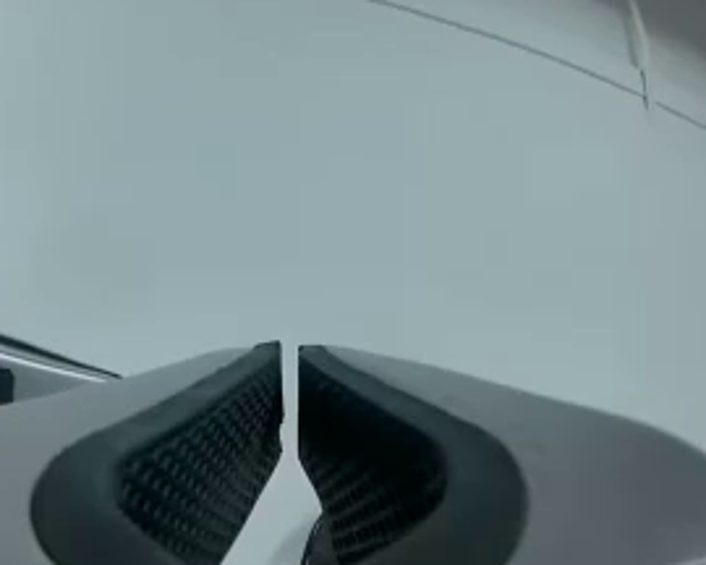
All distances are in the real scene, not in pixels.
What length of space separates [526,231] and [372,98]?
563 millimetres

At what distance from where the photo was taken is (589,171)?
114.5 centimetres

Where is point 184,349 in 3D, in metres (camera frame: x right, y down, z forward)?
(-0.367, 0.164, 0.864)

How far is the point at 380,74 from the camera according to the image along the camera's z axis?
40.62 inches

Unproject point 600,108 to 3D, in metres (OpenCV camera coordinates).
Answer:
(0.875, -0.529, 1.192)

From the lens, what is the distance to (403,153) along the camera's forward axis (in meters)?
1.020

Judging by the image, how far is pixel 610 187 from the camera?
115.5 centimetres

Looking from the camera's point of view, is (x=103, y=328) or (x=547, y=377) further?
(x=547, y=377)

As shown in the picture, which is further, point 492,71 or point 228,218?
point 492,71

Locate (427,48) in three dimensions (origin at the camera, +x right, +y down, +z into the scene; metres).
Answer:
(0.257, -0.701, 1.078)

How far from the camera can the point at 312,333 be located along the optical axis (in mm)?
928

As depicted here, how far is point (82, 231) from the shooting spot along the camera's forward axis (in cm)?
82.6

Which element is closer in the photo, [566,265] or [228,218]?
[228,218]

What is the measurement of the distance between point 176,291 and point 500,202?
2.826 feet

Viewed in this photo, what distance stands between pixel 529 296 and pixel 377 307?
1.343 feet

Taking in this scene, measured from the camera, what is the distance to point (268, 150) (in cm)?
94.2

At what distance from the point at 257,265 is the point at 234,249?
0.219ft

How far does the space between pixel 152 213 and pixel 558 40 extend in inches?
57.51

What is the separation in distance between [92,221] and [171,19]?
65.6cm

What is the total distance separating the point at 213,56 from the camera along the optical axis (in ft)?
3.051

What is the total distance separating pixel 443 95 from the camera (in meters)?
1.067
